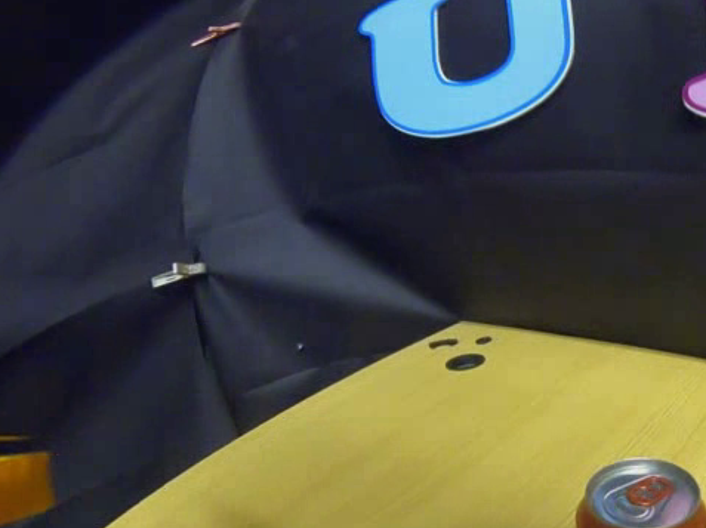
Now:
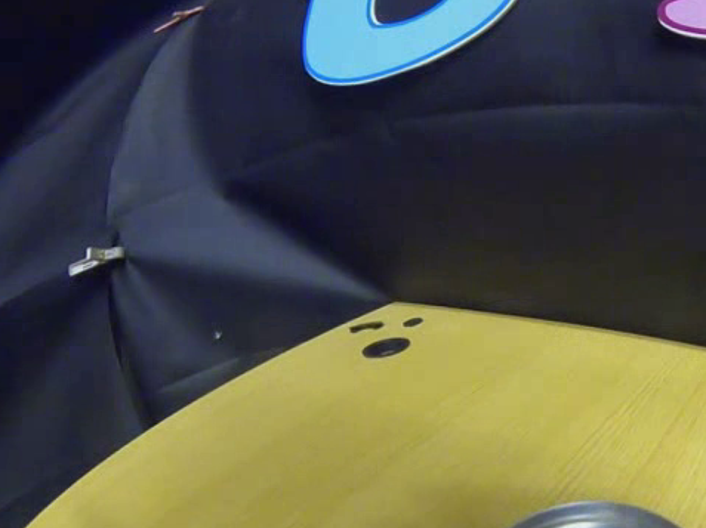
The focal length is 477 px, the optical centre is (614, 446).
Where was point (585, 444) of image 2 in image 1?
[631, 439]
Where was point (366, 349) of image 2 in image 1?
[447, 363]
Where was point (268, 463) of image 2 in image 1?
[378, 452]
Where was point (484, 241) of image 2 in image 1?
[546, 276]
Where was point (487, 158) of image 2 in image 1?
[549, 210]
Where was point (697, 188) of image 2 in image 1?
out of view
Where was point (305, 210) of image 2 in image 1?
[383, 240]
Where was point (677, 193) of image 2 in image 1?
[701, 244]
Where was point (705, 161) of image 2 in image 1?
out of view
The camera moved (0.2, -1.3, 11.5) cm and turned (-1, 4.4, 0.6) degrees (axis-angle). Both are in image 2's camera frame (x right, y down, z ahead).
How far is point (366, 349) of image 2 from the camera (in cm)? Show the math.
Match in image 1: (447, 363)
Lens distortion: too large to triangulate
Estimated depth ≈ 48.0 cm
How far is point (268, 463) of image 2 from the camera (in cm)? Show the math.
Match in image 1: (378, 452)
Lens distortion: too large to triangulate
Estimated depth ≈ 30.2 cm
